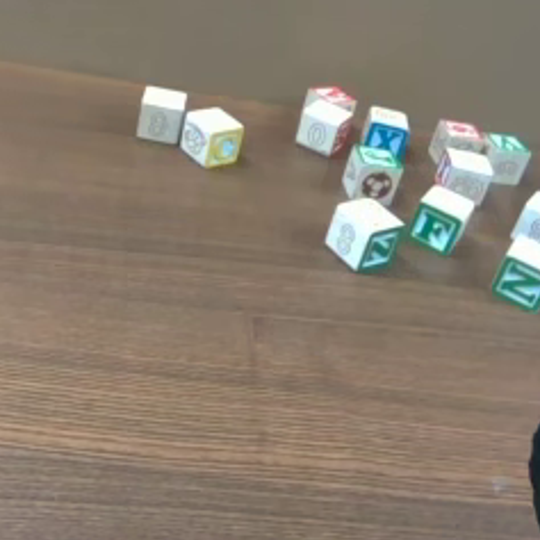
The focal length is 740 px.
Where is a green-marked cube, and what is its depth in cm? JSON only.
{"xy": [532, 265], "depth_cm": 43.4}
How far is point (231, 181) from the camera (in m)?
0.510
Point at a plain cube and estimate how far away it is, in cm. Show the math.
Location: (365, 231)
Opposite edges: (330, 223), (395, 245)
Size in pixels = sqrt((395 - 330)^2 + (245 - 223)^2) = 69 px
Physical size ≈ 4.1 cm
Depth = focal length * physical size / size in pixels = 740 * 4.1 / 69 = 44.0 cm
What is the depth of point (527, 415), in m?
0.364
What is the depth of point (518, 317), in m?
0.435
